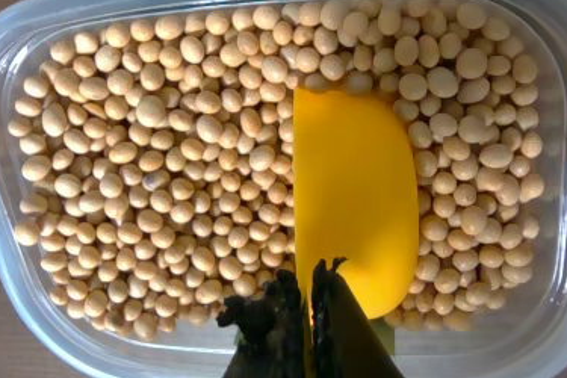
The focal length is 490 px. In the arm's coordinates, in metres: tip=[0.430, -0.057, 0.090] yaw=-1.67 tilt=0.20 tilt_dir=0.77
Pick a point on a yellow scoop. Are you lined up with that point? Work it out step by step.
Yellow scoop: at (356, 201)
Spot straight below the gripper: (308, 260)
Offset right in the picture ≈ 0.010 m
Offset up in the picture ≈ 0.013 m
Picture right, in the arm's axes = (cos(yaw), sin(yaw)) = (cos(-1.67), sin(-1.67)) = (-0.099, -0.995)
Picture up, in the arm's axes = (-sin(yaw), cos(yaw)) = (0.995, -0.099)
Move = offset right × picture right + offset up × picture up = 0.010 × (-0.099, -0.995) + 0.013 × (0.995, -0.099) = (0.012, -0.011) m
New position = tip + move = (0.430, -0.057) + (0.012, -0.011) = (0.442, -0.068) m
Length of the move = √(0.012² + (-0.011)²) = 0.016 m
Lined up (within 0.02 m)? 0.016 < 0.02, so yes
